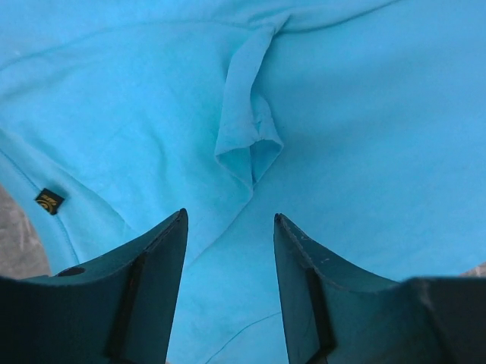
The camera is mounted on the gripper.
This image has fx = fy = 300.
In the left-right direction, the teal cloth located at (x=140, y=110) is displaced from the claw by 2.6 in to the left.
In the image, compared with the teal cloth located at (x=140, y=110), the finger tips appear lower.
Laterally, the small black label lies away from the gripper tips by 5.4 in to the left.
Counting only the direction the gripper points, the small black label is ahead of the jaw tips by 1.8 in.
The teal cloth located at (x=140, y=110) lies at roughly 8.3 in from the camera.
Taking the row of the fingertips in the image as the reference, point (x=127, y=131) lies above it.
